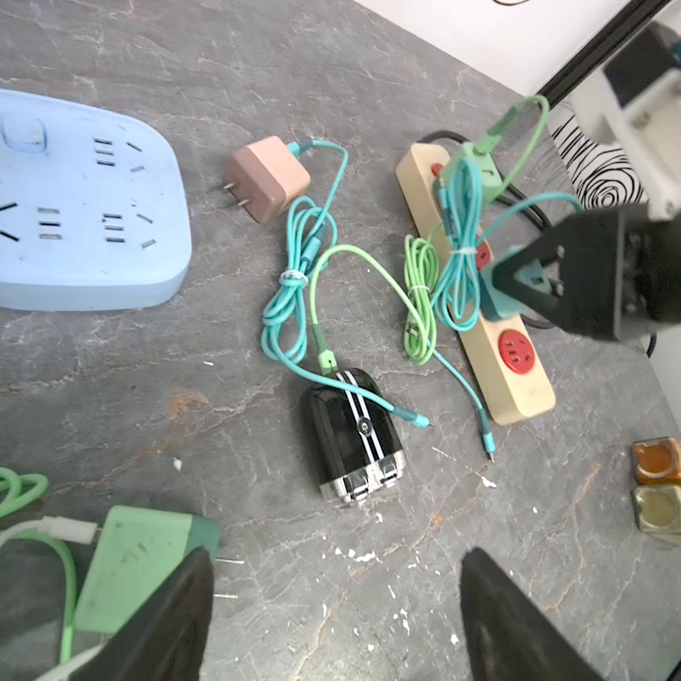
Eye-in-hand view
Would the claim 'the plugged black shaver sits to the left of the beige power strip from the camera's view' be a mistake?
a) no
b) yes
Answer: a) no
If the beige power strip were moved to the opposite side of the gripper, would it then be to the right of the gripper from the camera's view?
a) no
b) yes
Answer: a) no
